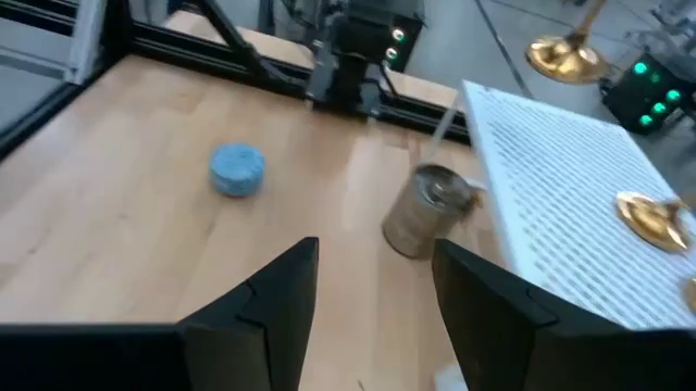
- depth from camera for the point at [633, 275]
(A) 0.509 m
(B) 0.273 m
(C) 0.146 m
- (B) 0.273 m
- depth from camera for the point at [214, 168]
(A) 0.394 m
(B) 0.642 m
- (A) 0.394 m
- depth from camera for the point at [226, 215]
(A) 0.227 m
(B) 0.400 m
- (B) 0.400 m
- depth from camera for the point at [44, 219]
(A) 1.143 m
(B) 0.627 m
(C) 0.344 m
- (C) 0.344 m
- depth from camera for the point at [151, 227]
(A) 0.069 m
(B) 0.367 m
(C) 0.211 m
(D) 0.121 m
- (B) 0.367 m
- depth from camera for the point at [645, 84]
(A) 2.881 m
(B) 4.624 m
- (A) 2.881 m
